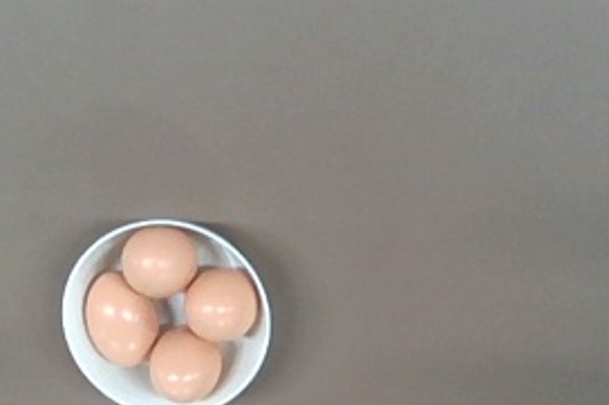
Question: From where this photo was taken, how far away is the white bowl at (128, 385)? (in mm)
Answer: 520 mm

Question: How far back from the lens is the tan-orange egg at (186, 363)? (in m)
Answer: 0.493 m

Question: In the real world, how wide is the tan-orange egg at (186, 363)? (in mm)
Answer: 41 mm

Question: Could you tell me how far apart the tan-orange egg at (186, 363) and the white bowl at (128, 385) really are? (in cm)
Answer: 4.8 cm

